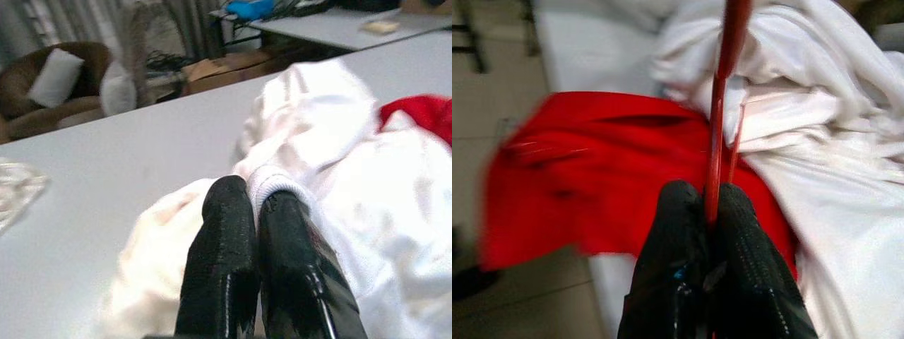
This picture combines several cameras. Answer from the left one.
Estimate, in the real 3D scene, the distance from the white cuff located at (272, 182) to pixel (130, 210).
~31.1 cm
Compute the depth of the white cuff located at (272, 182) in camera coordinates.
~8.0 cm
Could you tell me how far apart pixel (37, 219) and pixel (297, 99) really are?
~36.4 cm
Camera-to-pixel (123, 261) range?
~23.3 cm
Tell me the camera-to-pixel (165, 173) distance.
~41.2 cm
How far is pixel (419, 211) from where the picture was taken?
~18.1 cm
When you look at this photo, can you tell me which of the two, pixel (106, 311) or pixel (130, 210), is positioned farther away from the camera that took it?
Pixel (130, 210)
